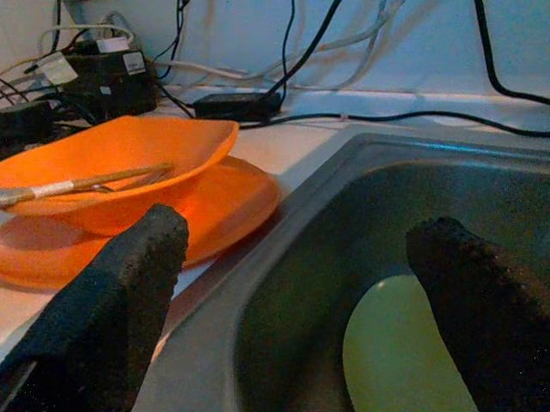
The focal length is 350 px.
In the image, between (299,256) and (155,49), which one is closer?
(299,256)

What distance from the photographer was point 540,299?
0.062 metres

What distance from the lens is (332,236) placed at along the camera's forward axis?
0.320 meters

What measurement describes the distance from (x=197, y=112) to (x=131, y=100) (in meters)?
0.143

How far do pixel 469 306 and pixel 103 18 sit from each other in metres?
0.806

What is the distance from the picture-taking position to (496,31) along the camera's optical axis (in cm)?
35.6

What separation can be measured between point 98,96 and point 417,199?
0.540 meters

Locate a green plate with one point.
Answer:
(405, 352)

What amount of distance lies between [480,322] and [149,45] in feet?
2.316

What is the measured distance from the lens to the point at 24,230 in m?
0.286

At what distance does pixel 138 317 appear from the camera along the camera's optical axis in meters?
0.070

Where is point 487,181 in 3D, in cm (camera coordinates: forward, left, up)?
(34.4, -21.4, 2.1)

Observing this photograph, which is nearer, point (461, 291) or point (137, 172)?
point (461, 291)

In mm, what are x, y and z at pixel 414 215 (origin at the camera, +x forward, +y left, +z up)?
(380, -155, -14)

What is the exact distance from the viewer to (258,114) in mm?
516

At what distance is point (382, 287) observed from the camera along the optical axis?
0.408m

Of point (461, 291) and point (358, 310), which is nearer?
point (461, 291)

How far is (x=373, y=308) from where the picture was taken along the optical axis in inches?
15.28
